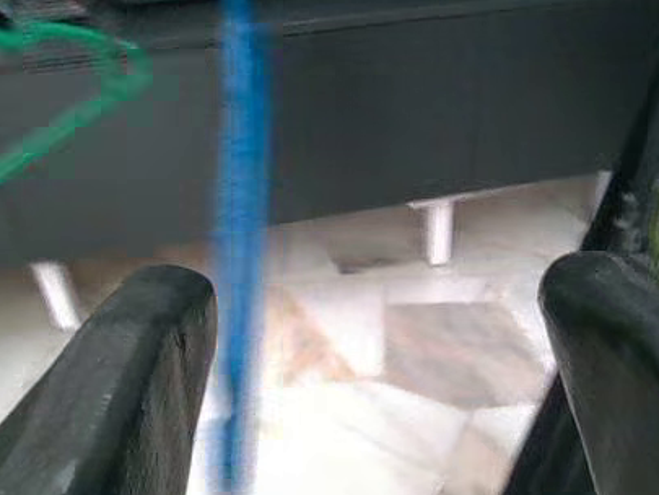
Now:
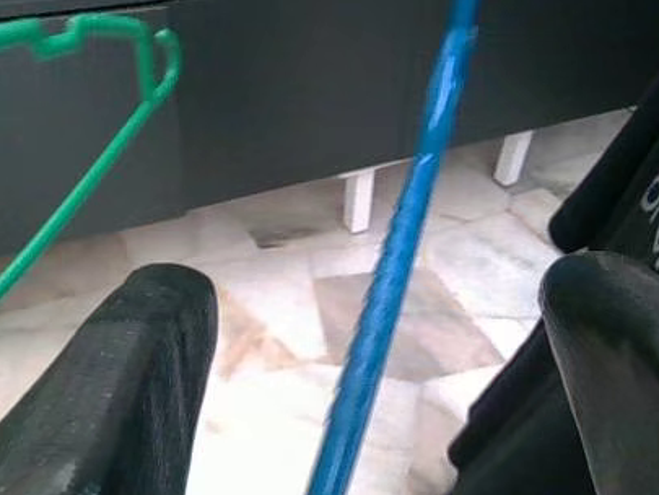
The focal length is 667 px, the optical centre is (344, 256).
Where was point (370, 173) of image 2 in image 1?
[446, 205]
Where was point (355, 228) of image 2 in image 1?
[434, 261]
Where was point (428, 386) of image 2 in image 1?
[477, 414]
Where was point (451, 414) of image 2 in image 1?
[495, 444]
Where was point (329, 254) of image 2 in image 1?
[404, 283]
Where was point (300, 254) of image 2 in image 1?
[377, 281]
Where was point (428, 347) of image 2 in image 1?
[485, 378]
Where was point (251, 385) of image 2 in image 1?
[308, 393]
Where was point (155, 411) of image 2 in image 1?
on the gripper
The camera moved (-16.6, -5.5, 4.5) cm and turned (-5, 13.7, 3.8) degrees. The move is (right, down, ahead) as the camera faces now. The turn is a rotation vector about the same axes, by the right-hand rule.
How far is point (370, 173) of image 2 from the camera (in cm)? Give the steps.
In image 1: (446, 205)
Lens distortion: small
Corrected for the turn = (446, 205) rotated by (5, -13.7, -3.8) degrees = (280, 145)
Parallax in x = 280 − 370 = -90 px
Pixels from centre = 280 − 344 = -64 px
Depth = (focal length × move right − pixels from centre × move ahead) ÷ parallax = (667 × (-16.6) − (-64) × 4.5) ÷ (-90) = (-11072.2 − (-288)) ÷ (-90) = -10784.2 ÷ (-90) = 119.8 cm
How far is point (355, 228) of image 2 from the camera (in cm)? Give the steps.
In image 1: (434, 261)
Lens distortion: small
Corrected for the turn = (434, 261) rotated by (5, -13.7, -3.8) degrees = (272, 202)
Parallax in x = 272 − 355 = -83 px
Pixels from centre = 272 − 344 = -72 px
Depth = (focal length × move right − pixels from centre × move ahead) ÷ parallax = (667 × (-16.6) − (-72) × 4.5) ÷ (-83) = (-11072.2 − (-324)) ÷ (-83) = -10748.2 ÷ (-83) = 129.5 cm
